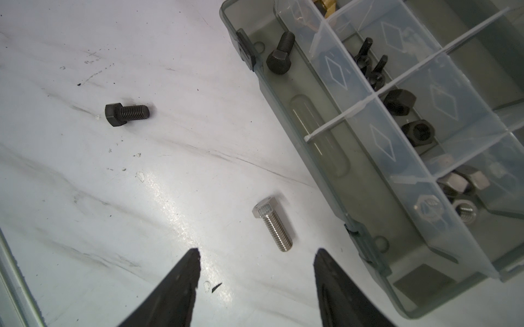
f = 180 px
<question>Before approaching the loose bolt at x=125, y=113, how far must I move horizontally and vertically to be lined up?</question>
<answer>Slide 0.151 metres to the left and 0.038 metres up.</answer>
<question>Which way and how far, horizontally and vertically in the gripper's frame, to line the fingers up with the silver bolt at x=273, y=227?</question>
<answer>Aligning the claw with the silver bolt at x=273, y=227 in the gripper frame takes 0.015 metres to the right and 0.050 metres down.</answer>
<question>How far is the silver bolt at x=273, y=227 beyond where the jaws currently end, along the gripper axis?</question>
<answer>0.072 metres forward.</answer>
